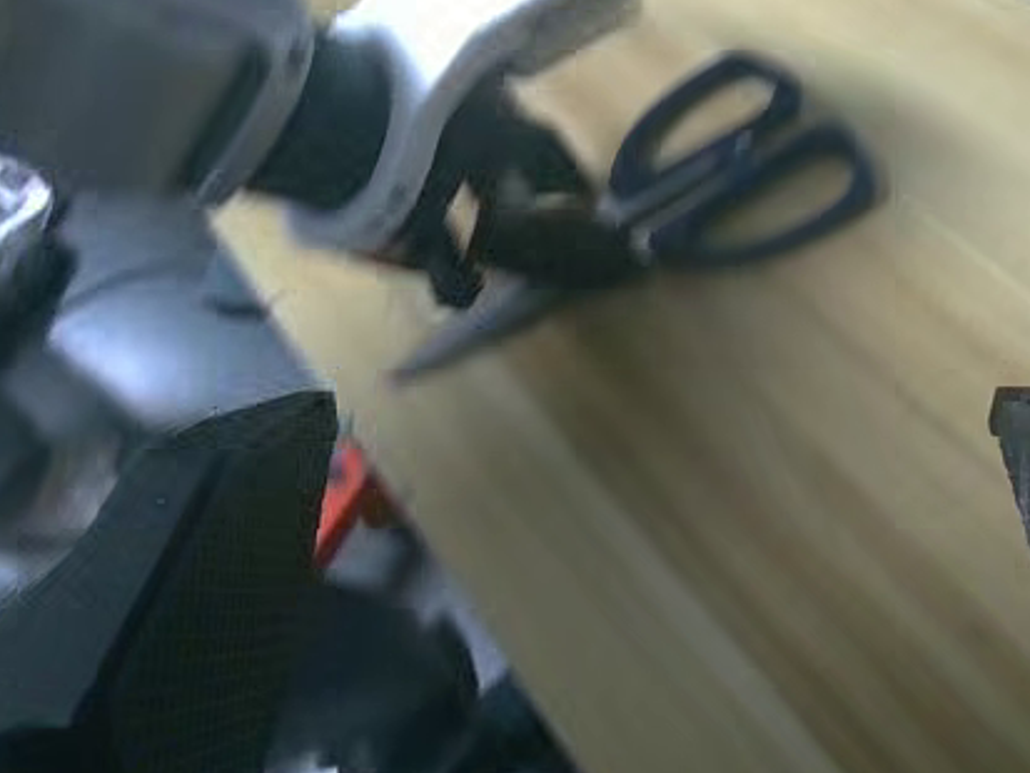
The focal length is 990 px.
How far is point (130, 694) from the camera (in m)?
0.062
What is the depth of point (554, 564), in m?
0.298
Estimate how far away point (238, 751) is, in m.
0.076
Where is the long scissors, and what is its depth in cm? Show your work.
Location: (667, 205)
Endpoints: (625, 239), (804, 127)
Apparent size = √((804 - 625)² + (239 - 127)²) = 211 px
True size ≈ 7.7 cm
Depth = focal length × true size / apparent size = 990 × 7.7 / 211 = 36.1 cm
